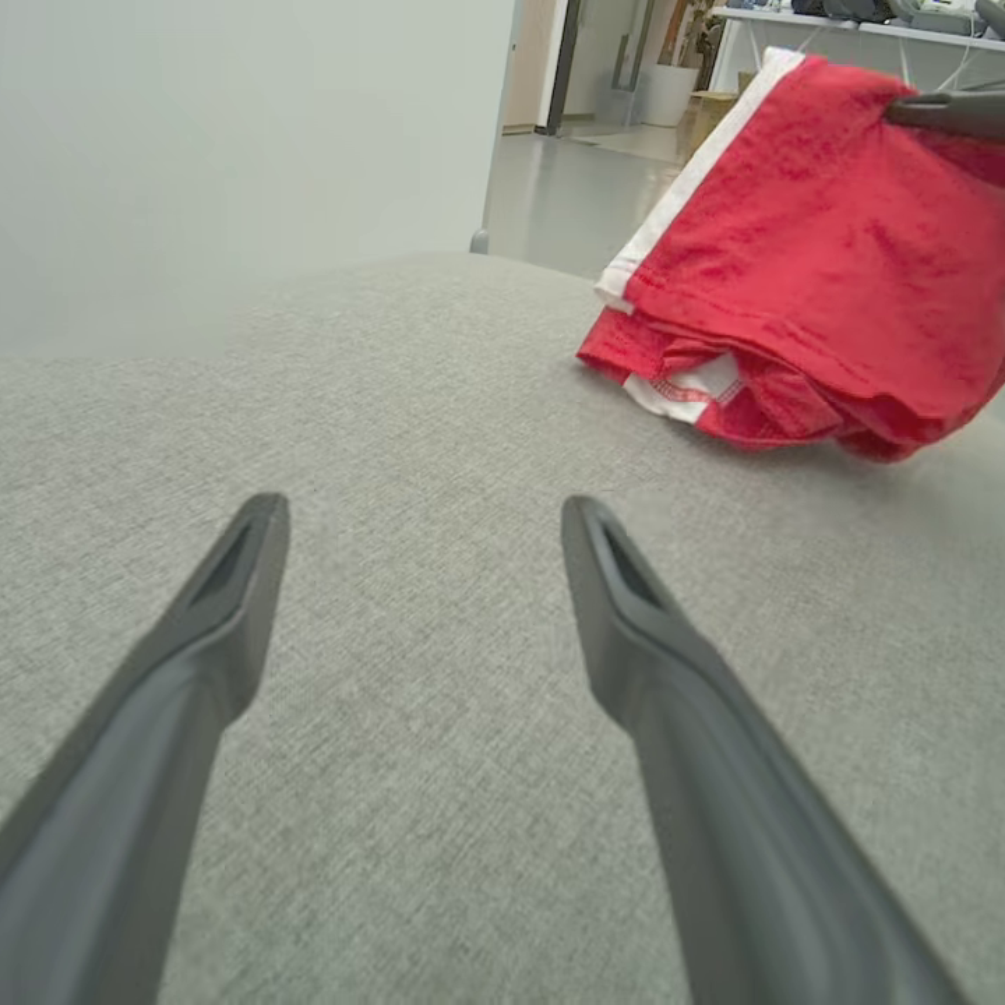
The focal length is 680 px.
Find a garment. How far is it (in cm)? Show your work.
Position in the image: (859, 260)
Edge pixels: (688, 165), (995, 393)
Size in pixels = √((995 − 688)² + (393 − 165)²) = 382 px
Physical size ≈ 15.3 cm
Depth = focal length × physical size ÷ size in pixels = 680 × 15.3 ÷ 382 = 27.2 cm
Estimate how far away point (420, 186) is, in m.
0.94
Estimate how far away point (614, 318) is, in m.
0.32
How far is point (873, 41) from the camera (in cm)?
270.3
